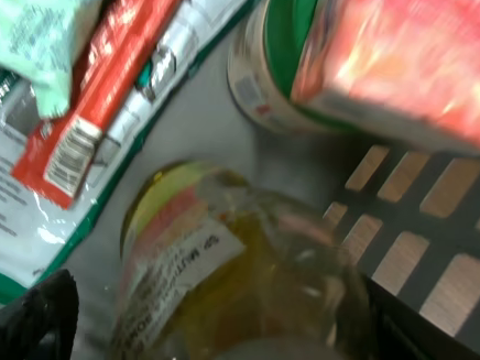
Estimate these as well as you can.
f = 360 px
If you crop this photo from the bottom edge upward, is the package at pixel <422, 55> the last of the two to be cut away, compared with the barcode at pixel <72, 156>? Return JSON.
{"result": "yes"}
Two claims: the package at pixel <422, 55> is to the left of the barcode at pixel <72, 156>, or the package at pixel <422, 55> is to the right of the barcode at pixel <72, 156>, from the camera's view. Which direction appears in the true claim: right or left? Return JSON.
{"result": "right"}
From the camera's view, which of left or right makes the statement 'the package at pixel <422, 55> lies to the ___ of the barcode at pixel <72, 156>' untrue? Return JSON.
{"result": "left"}
